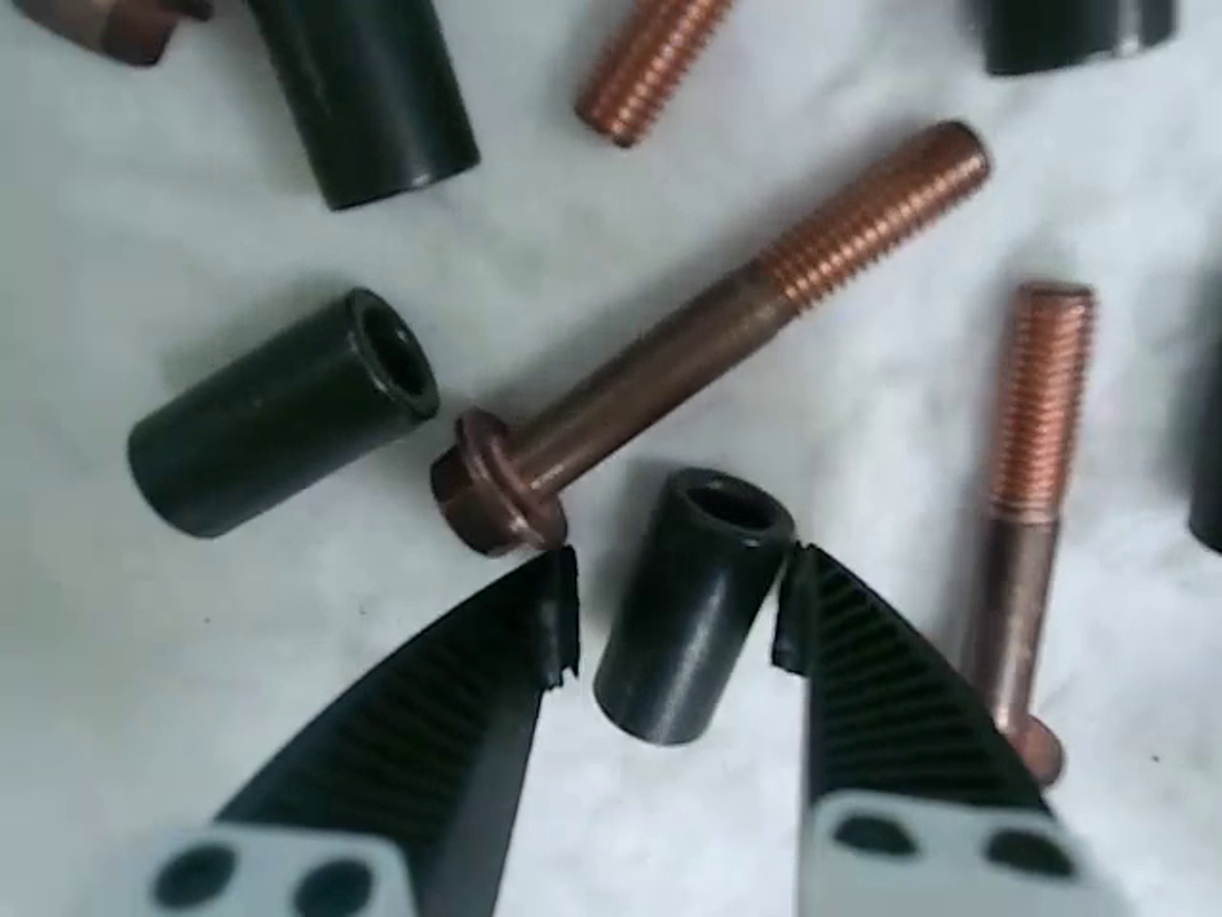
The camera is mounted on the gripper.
Work out how far the black sleeve is from the camera's viewpoint. In centimeters, please. -> ~11 cm
What's the distance from my viewpoint to the copper bolt (centimeters)? -> ~10 cm
How long is the black sleeve at its longest point (centimeters)? -> ~4 cm
